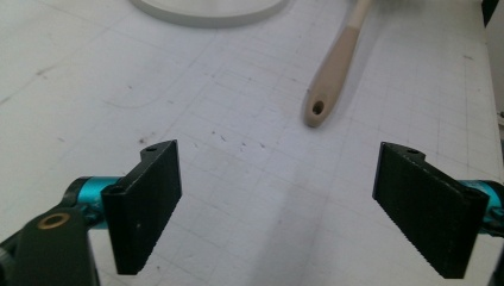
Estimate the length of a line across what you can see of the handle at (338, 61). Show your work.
True span ≈ 2.3 cm
Edge pixels: (326, 56), (349, 67)
Apparent span = √((349 − 326)² + (67 − 56)²) = 25 px
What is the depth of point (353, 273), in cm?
15.0
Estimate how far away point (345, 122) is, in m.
0.216
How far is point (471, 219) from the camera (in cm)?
6.4
